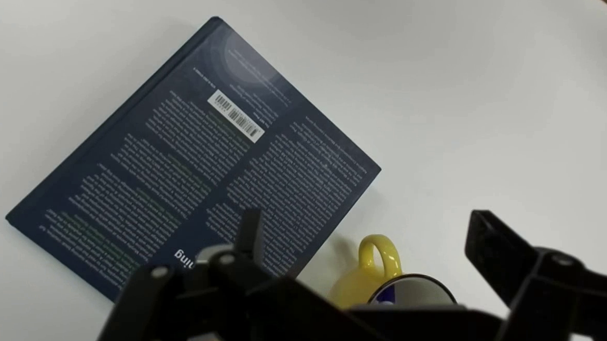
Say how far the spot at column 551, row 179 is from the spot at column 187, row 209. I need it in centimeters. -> About 42.8 cm
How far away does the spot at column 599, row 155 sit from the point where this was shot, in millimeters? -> About 493 mm
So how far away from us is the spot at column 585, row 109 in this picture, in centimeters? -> About 49.4 cm
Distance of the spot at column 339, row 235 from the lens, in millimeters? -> About 392 mm
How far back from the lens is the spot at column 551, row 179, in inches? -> About 18.5 in
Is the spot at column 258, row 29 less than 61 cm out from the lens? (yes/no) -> Yes
